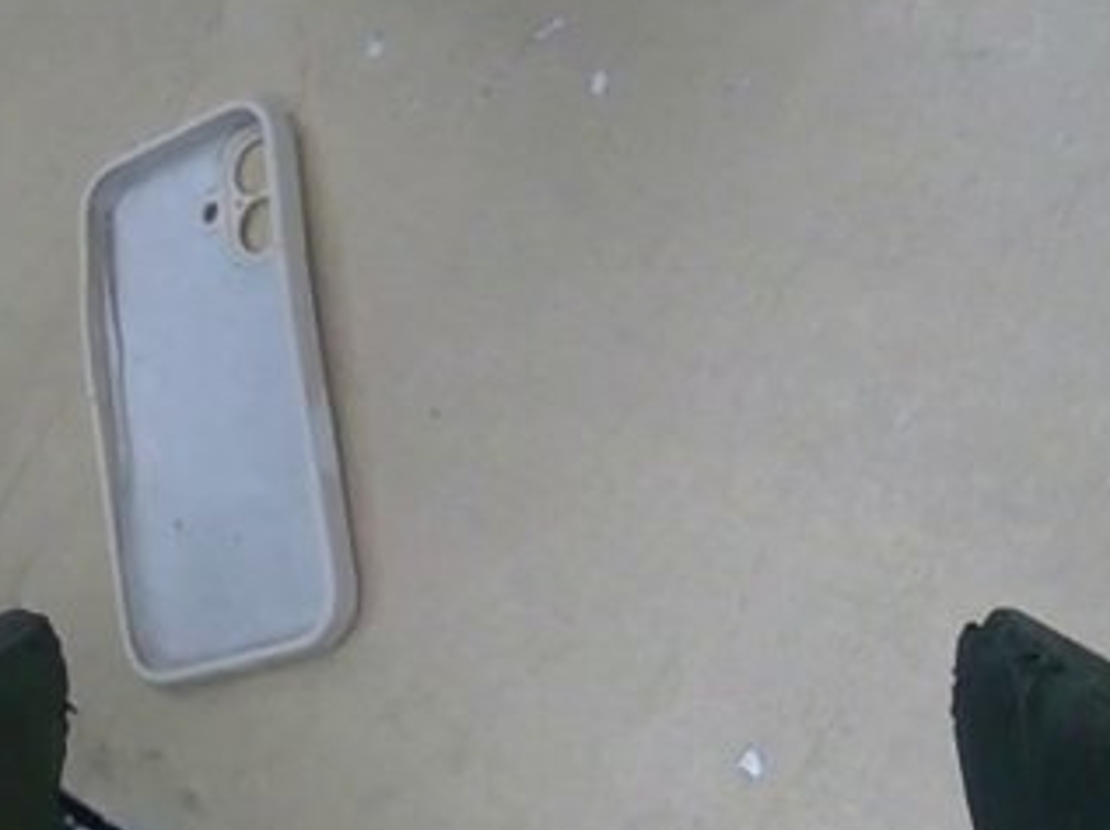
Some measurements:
Let me know the length of the white case located at 204,348.
[A] 6 inches
[B] 9 inches
[C] 4 inches

[A]

Find the distance between the white case located at 204,348 and the camera.
[A] 26 inches
[B] 17 inches

[B]

